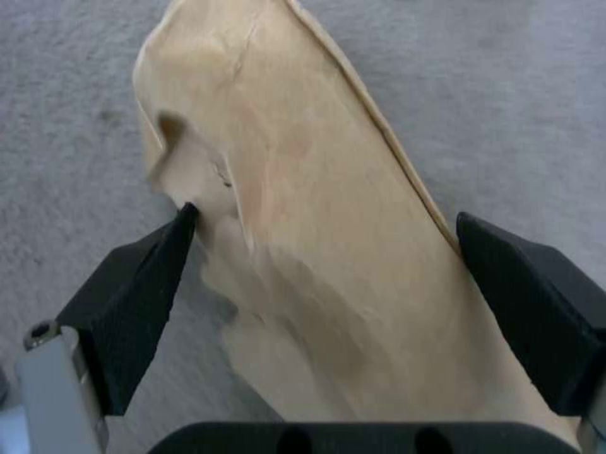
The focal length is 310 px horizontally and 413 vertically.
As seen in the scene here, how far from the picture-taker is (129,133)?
0.455 ft

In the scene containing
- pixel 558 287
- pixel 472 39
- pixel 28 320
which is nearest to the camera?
pixel 558 287

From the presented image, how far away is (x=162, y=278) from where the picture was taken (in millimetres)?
99

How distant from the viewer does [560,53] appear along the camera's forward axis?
6.55 inches

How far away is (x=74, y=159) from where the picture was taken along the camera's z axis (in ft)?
0.442

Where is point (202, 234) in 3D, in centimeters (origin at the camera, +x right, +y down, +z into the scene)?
(-4.2, 0.2, 12.8)

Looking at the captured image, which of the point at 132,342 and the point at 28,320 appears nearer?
the point at 132,342

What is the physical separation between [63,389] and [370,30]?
0.531 ft

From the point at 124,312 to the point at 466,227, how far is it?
11.7 cm

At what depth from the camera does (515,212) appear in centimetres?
15.5

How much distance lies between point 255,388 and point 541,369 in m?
0.095

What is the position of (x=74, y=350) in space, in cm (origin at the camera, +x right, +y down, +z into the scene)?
(-4.9, 2.0, 6.6)

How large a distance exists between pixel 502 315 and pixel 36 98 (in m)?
0.196

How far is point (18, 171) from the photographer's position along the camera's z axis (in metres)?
0.133

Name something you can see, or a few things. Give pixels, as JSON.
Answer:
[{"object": "crumpled brown paper bag", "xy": [303, 221]}]

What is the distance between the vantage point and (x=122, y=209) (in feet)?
0.442

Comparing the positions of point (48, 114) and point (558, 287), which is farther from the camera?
point (48, 114)

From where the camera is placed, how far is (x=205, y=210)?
0.408 ft
